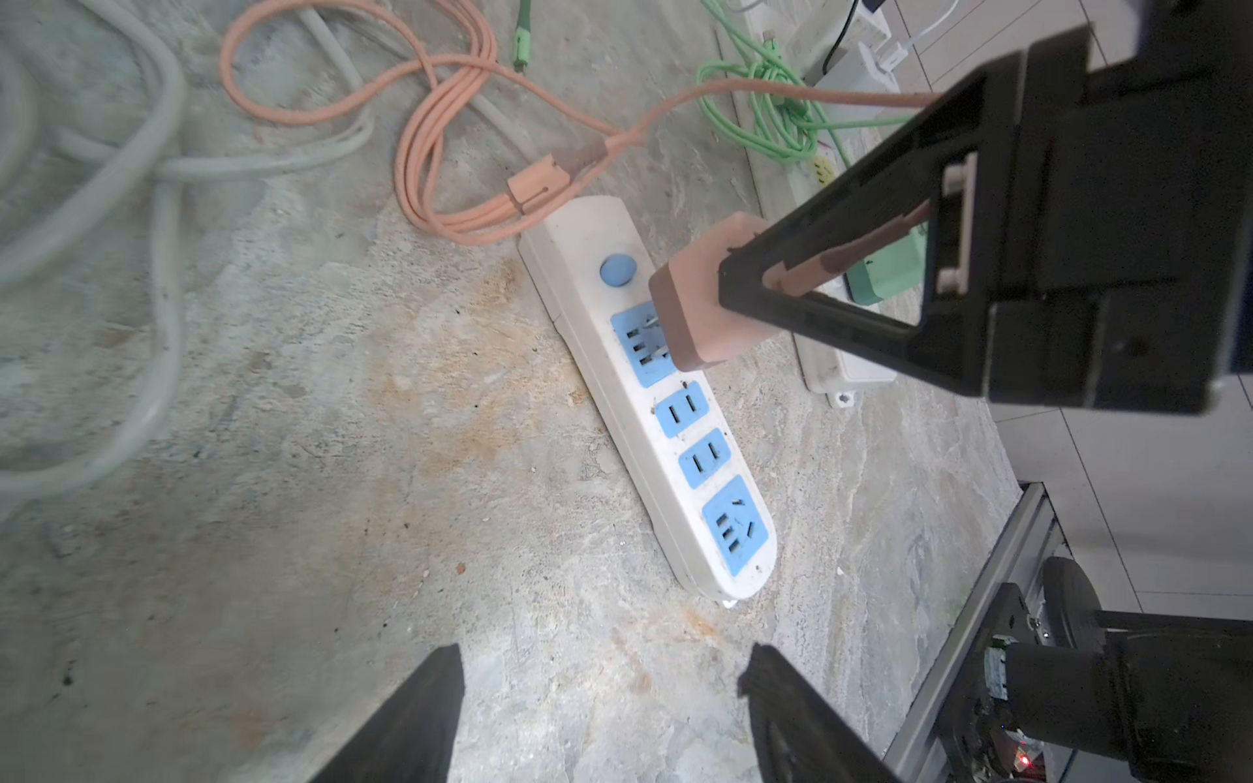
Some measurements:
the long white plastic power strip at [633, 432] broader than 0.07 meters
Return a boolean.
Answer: false
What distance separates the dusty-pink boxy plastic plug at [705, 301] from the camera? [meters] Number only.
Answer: 0.176
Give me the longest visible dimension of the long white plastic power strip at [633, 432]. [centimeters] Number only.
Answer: 18.6
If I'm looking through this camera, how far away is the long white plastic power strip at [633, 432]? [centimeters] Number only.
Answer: 19.8
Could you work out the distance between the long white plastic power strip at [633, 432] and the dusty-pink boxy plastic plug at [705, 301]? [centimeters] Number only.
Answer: 6.2
